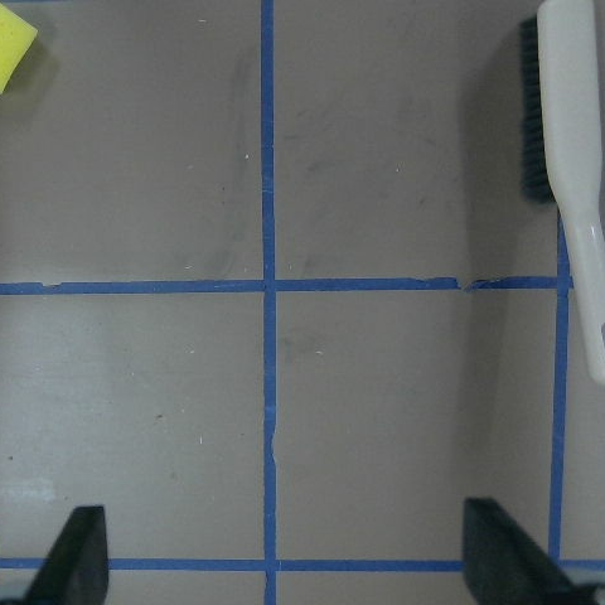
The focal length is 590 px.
Q1. How much more forward travel do the fingers need to be level with the handle located at x=603, y=330?
A1. 24.7 cm forward.

Q2. The handle located at x=603, y=330, relative to the gripper: left side or right side?
A2. That's right.

